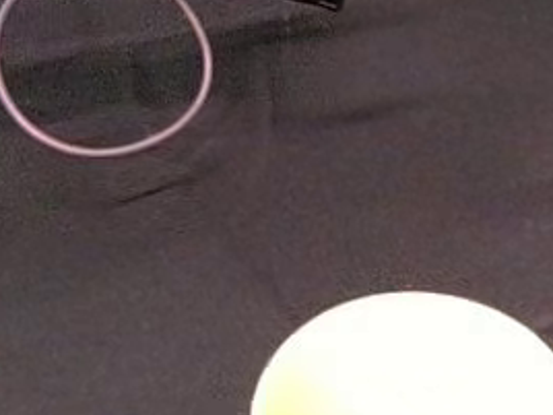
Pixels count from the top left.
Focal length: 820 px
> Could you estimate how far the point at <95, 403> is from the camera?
Roughly 268 mm
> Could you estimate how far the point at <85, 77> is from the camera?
Roughly 437 mm
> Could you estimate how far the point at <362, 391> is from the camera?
Roughly 180 mm
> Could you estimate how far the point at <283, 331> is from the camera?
Roughly 287 mm
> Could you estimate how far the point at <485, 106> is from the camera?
Roughly 397 mm
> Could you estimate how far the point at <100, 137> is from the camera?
Roughly 391 mm
